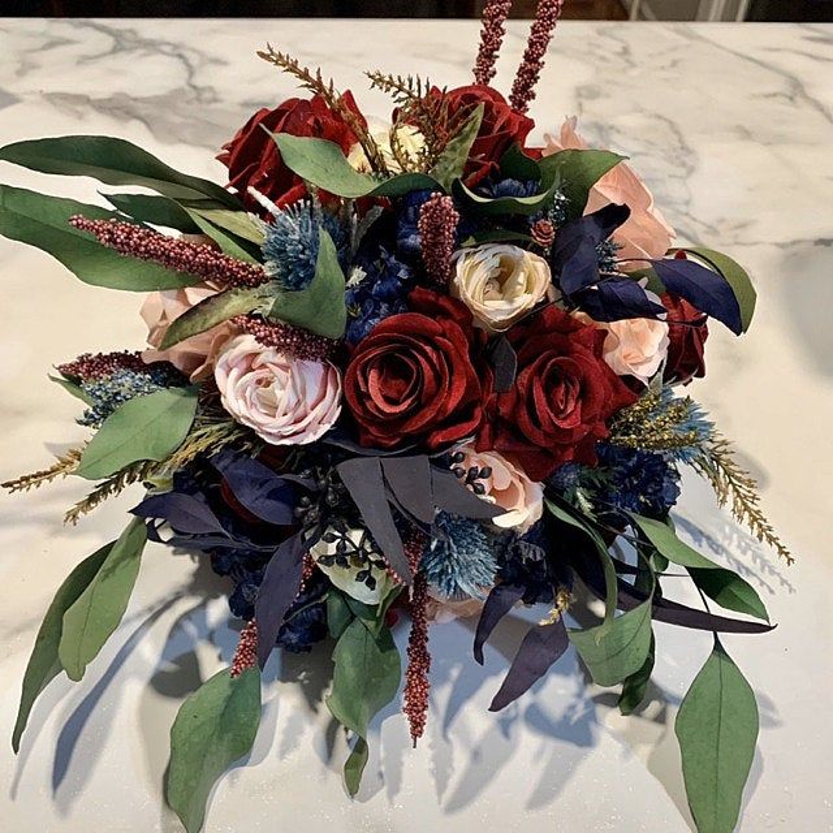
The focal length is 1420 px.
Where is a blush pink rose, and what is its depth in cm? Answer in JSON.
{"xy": [625, 193], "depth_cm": 80.0}
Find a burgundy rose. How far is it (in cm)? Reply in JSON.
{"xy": [553, 396], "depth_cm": 75.3}
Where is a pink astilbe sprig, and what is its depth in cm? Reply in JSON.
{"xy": [418, 643], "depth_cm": 80.7}
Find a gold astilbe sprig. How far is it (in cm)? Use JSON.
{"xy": [331, 102], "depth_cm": 75.4}
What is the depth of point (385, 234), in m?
0.777
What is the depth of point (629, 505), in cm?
83.5
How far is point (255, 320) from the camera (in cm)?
75.1
